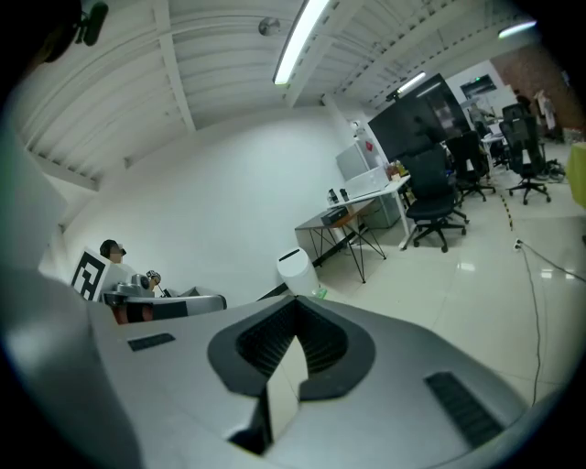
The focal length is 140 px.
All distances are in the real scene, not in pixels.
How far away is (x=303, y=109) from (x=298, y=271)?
9.314 feet

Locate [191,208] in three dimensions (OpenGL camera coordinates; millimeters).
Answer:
(-1308, 274, -1525)

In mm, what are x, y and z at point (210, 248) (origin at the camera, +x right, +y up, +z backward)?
(-1073, -241, -1602)

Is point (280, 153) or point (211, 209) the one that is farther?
point (280, 153)

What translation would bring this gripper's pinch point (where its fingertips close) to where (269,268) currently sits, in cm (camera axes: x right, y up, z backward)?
(-33.8, -49.1, -176.9)

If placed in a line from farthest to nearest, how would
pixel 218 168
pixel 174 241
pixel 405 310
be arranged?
pixel 218 168, pixel 174 241, pixel 405 310

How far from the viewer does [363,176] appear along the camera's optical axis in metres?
1.48

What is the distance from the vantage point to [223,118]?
164.9cm

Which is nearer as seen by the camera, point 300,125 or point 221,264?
point 221,264

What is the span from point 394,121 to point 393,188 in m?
0.99

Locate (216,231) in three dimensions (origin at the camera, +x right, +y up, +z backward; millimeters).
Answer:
(-996, -19, -1639)

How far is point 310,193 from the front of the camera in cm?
214.3

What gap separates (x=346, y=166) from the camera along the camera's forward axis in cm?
214.2

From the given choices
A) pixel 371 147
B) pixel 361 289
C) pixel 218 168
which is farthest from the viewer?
pixel 371 147

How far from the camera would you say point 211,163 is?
161.4 centimetres

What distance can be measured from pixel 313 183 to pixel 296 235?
89.2cm

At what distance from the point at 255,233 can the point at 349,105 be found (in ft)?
10.95

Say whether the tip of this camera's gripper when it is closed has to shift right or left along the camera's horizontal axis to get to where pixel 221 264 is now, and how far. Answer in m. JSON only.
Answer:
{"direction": "left", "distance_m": 0.940}

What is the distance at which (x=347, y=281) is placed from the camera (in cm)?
149.2

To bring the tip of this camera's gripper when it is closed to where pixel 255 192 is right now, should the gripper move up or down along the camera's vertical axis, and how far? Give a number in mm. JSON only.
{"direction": "up", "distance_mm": 562}

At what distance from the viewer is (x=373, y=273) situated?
1382 mm

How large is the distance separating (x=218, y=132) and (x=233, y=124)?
0.28 metres

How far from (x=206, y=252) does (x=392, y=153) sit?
2.84 metres

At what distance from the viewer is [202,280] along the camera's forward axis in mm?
1548

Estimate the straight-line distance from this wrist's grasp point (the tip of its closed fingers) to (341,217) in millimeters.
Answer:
1256

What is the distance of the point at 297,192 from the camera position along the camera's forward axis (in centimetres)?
205.5
